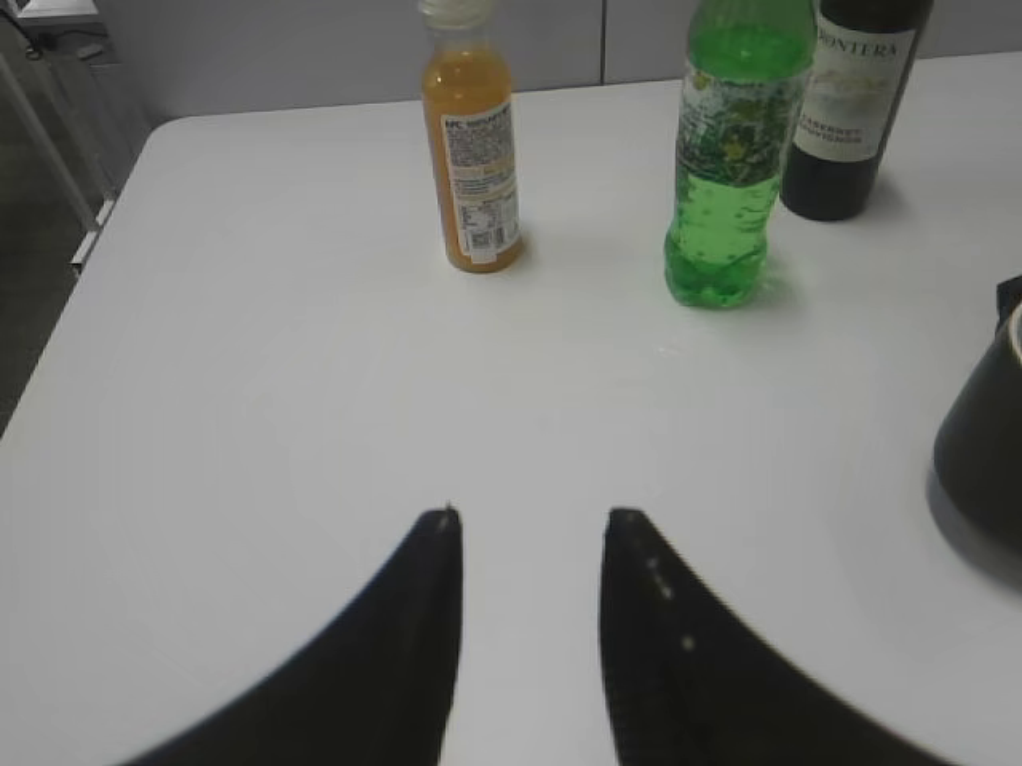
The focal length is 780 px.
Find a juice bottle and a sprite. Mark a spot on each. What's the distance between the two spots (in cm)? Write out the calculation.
Juice bottle: pixel (475, 144), depth ≈ 44.6 cm
Sprite: pixel (730, 160), depth ≈ 40.9 cm
Gap across the image ≈ 13.6 cm
Depth gap = 44.6 - 40.9 = 3.7 cm
Total distance = √(gap across the image² + depth gap²) = √(13.6² + 3.7²) = 14.1 cm
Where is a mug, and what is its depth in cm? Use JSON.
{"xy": [982, 455], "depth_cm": 33.1}
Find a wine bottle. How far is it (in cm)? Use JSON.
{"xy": [855, 104], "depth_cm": 48.1}
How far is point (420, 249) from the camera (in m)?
0.546
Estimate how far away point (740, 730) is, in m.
0.066
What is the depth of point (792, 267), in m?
0.522
